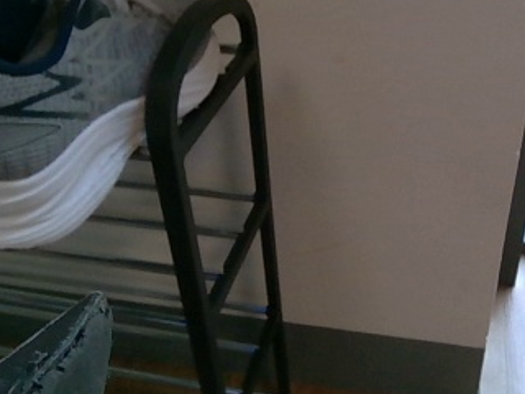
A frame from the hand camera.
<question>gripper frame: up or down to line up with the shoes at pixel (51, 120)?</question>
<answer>down</answer>
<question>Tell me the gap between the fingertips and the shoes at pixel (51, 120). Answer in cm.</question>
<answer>31</answer>
